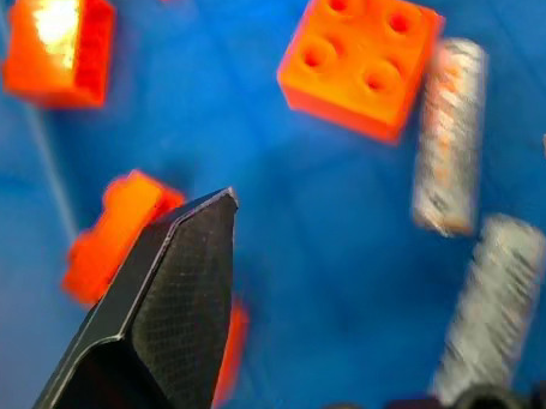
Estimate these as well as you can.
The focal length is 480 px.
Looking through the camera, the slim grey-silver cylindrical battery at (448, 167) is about 114 millimetres away.
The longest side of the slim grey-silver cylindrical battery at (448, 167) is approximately 52 millimetres.
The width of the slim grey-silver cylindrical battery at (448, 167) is 16 millimetres.
